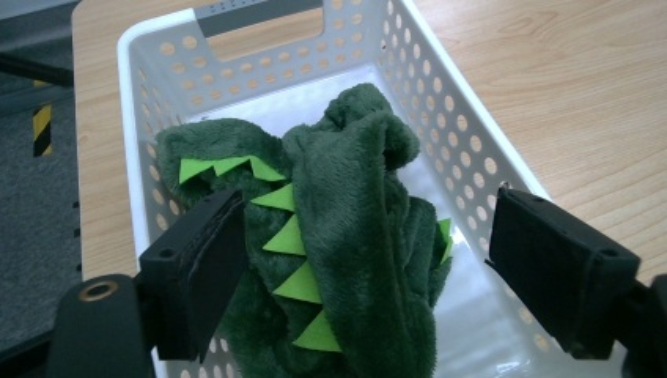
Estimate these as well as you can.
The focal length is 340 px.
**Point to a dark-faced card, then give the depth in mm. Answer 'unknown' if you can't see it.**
unknown

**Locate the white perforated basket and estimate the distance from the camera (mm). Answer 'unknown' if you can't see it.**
<464, 148>, 187 millimetres

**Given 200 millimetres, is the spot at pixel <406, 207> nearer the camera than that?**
Yes

